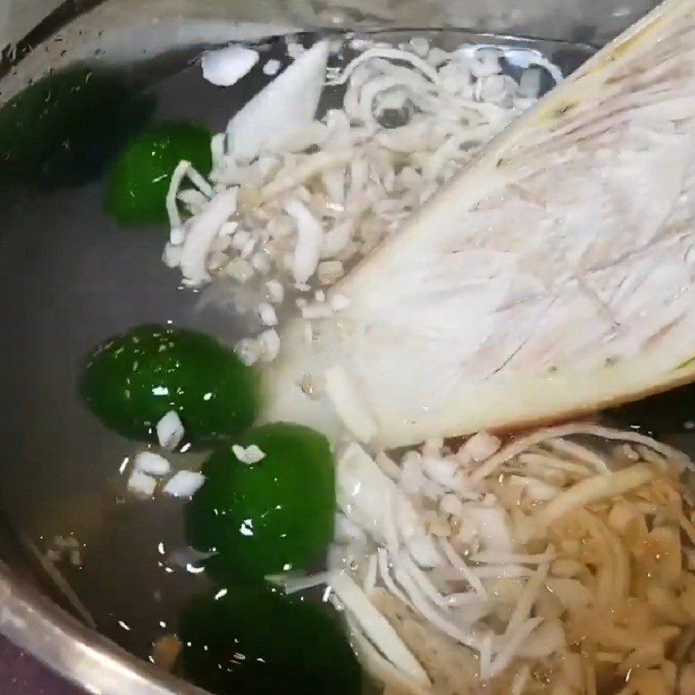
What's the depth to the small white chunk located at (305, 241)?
347 mm

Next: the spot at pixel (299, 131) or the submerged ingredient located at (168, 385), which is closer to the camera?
The submerged ingredient located at (168, 385)

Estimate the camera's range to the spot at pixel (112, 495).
317 mm

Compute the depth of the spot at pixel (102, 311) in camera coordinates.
336 mm

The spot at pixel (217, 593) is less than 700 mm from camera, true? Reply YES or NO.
YES

